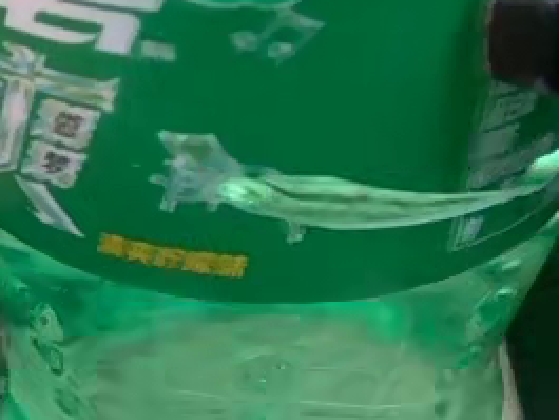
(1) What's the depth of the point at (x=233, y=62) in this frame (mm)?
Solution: Its depth is about 54 millimeters.
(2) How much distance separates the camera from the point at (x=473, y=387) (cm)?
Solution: 8.3 centimeters or so.
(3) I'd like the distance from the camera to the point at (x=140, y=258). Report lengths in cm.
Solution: The depth is 6.2 centimeters.
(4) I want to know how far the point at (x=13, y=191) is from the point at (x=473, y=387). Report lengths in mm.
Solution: Roughly 47 millimeters.
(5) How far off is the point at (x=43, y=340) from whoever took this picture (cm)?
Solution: Depth: 7.3 centimeters.
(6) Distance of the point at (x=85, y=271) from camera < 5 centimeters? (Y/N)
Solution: N
